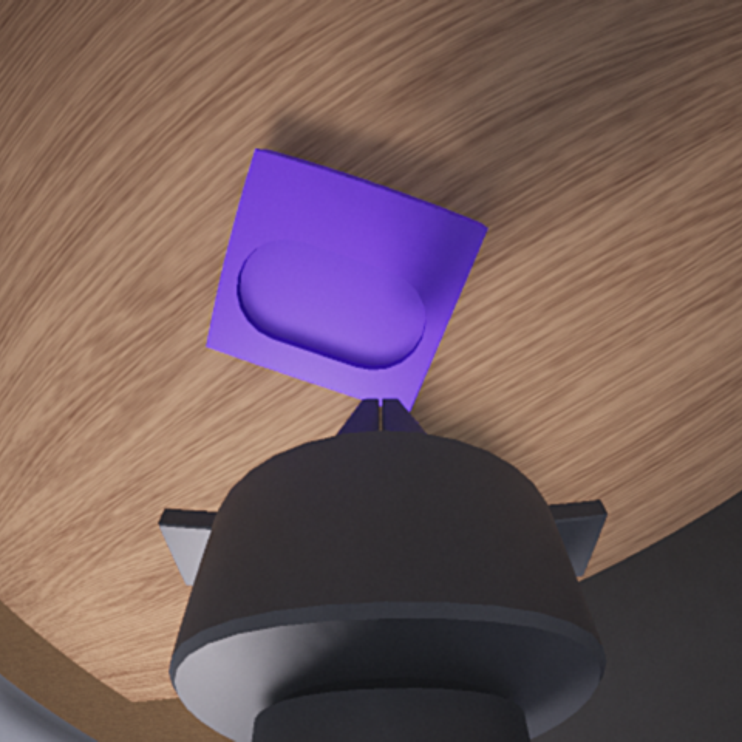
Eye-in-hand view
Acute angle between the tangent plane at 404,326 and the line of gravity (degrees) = 90
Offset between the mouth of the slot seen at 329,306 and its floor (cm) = 0.5
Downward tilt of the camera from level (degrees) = 65
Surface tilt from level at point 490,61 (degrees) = 0
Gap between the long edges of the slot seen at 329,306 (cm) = 4.0
